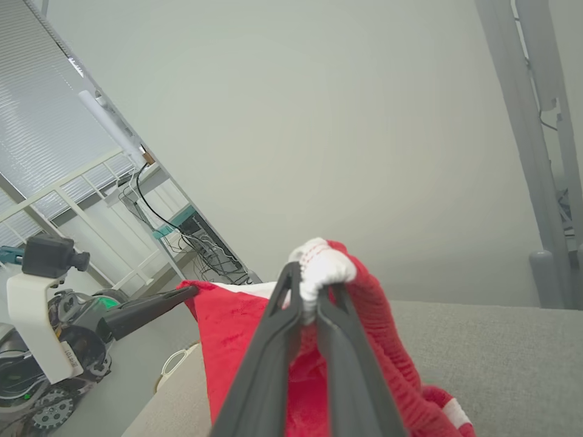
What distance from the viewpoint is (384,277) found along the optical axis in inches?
31.10

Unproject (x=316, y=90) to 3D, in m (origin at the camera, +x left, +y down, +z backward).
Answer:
(-0.046, -0.240, -0.554)

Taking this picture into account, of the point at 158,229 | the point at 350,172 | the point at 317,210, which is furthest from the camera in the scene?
the point at 158,229

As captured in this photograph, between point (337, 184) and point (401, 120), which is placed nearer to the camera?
point (401, 120)

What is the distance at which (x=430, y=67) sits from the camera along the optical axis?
0.44 metres

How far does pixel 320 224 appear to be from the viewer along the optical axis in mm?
790

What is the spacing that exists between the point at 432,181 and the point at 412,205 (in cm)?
7.2

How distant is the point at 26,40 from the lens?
180.0 cm

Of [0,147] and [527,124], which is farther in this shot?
[0,147]

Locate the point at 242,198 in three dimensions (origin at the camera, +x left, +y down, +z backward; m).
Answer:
(0.142, -0.061, -0.881)

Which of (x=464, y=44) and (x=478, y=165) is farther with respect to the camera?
(x=478, y=165)

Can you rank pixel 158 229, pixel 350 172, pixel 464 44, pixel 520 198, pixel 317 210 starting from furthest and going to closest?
pixel 158 229 → pixel 317 210 → pixel 350 172 → pixel 520 198 → pixel 464 44

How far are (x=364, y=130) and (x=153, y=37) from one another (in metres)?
0.51

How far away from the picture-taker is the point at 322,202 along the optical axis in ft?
2.41

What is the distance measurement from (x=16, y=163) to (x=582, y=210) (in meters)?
2.51

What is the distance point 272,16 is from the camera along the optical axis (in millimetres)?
497

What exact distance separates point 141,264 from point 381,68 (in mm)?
2172

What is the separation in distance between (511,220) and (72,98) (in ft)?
8.00

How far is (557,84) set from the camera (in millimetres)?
367

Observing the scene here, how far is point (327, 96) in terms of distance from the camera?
552mm

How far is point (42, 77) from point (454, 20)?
2.38 metres

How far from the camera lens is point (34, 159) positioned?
1.83 metres

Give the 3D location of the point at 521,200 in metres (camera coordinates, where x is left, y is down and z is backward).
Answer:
(-0.391, -0.031, -0.484)
